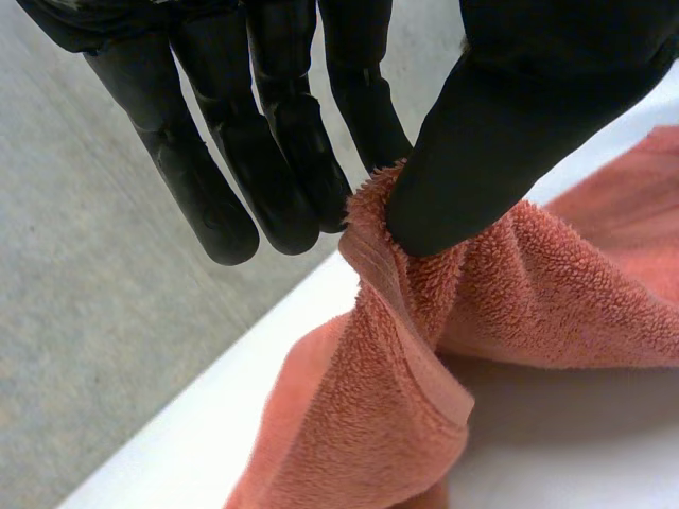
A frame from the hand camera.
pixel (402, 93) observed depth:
94.0 centimeters
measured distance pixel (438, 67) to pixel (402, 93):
15.1 centimeters
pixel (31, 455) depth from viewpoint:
55.4 centimeters
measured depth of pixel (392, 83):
92.7 centimeters
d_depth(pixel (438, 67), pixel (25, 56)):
43.4 centimeters
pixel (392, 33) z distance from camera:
93.2 centimeters
